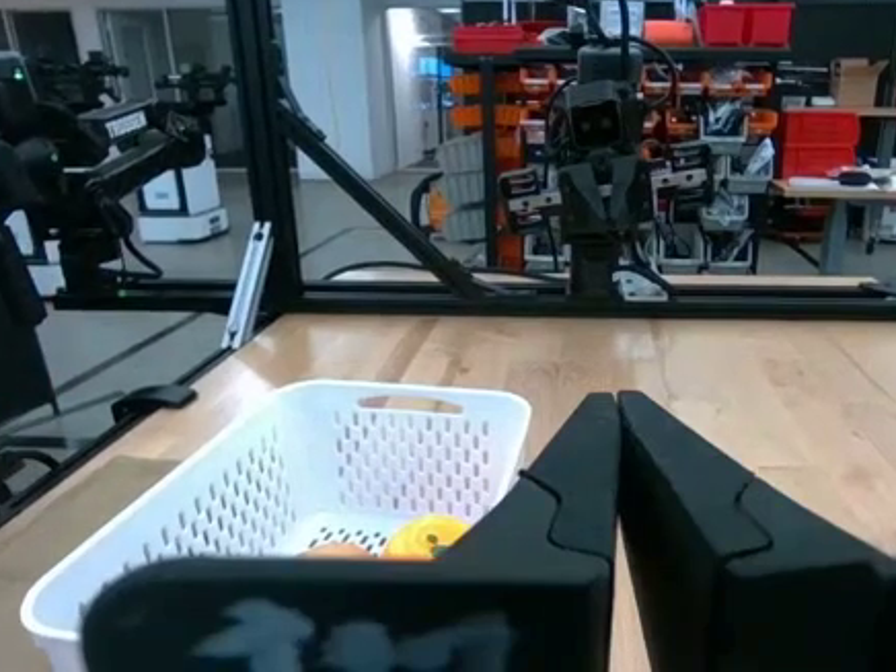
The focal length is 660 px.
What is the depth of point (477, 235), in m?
2.692
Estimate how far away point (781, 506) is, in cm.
6.5
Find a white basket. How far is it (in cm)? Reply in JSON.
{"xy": [323, 469], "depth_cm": 38.2}
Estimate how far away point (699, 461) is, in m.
0.076
